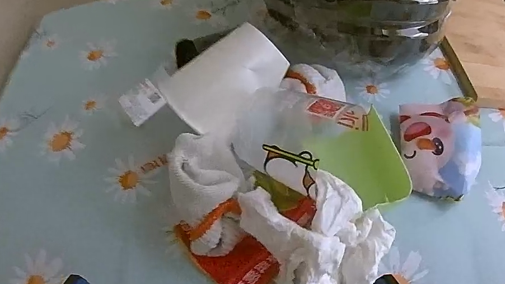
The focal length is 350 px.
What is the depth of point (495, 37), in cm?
34.0
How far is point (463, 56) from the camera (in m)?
0.32
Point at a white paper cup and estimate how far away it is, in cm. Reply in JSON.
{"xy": [209, 89], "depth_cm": 25.7}
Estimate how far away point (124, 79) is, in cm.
37.1
